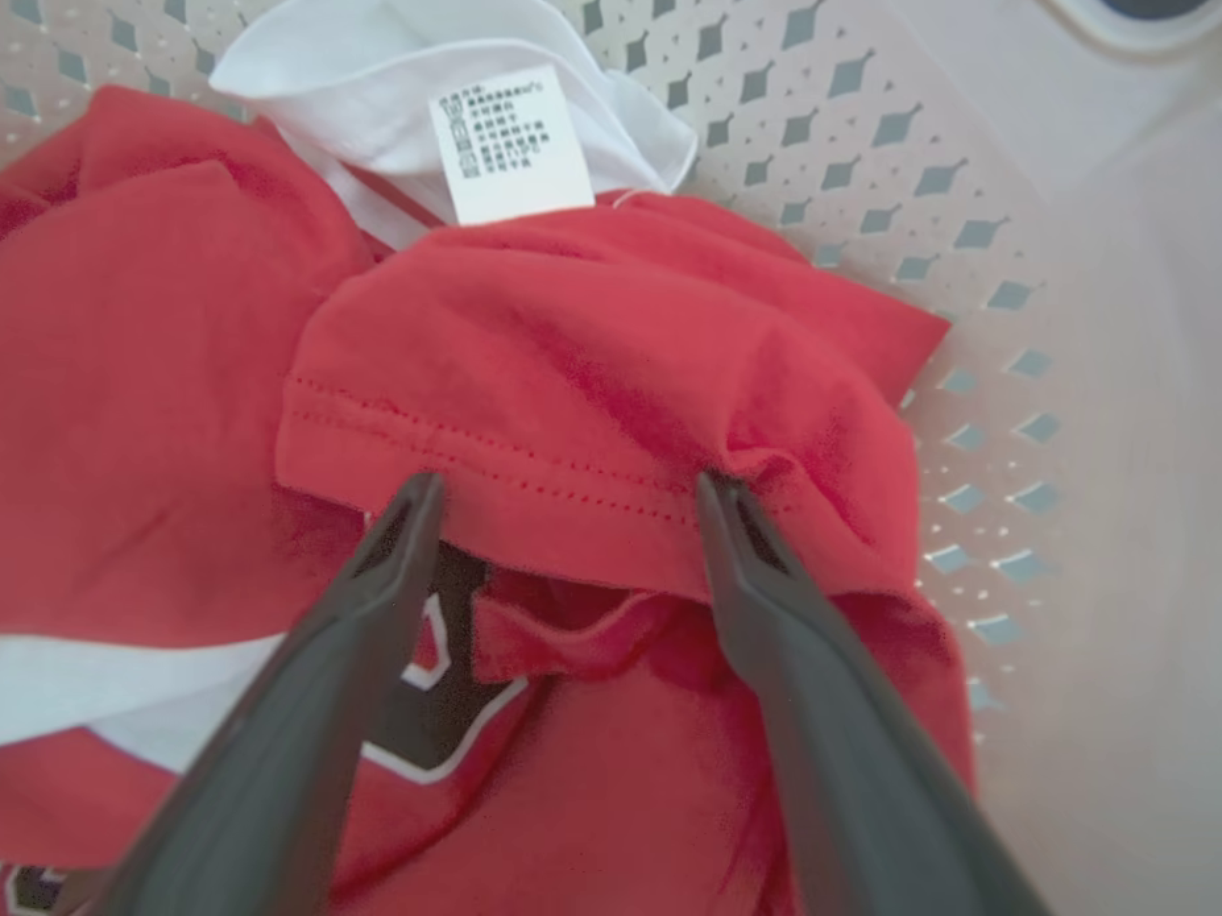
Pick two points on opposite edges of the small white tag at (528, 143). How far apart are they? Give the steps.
True span ~ 2.9 cm
Endpoints: (443, 169), (574, 130)
Apparent span = sqrt((574 - 443)**2 + (169 - 130)**2) = 137 px
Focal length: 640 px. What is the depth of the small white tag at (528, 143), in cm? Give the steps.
Distance = focal length * true span / apparent span = 640 * 2.9 / 137 = 13.5 cm
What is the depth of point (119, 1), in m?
0.125
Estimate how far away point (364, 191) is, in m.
0.148
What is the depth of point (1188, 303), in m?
0.100
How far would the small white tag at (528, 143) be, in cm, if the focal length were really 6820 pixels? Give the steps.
Distance = focal length * true span / apparent span = 6820 * 2.9 / 137 = 144.4 cm
